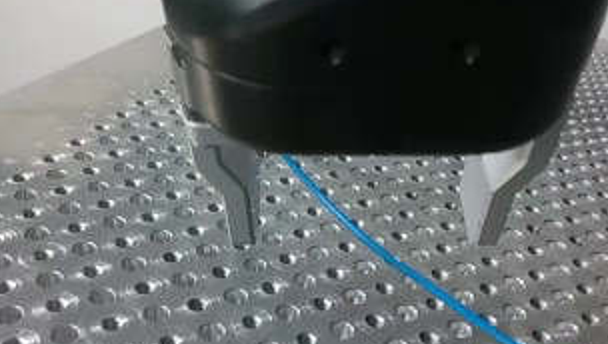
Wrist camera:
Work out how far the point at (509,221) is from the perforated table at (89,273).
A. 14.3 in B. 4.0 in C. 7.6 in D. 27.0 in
C
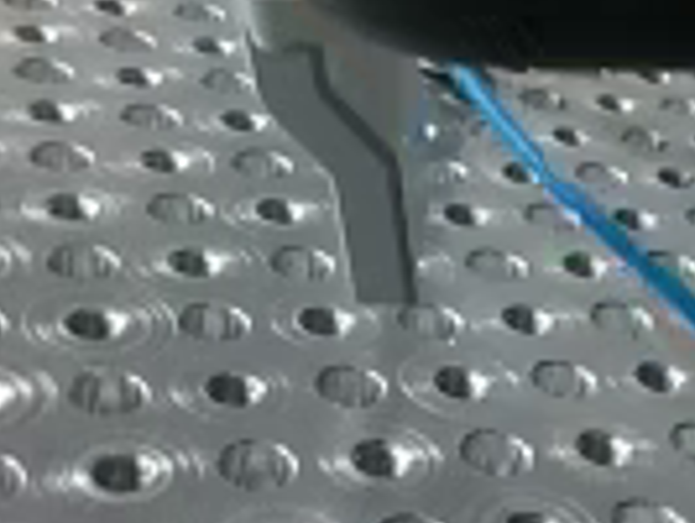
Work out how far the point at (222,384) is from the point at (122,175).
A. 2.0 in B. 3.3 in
A
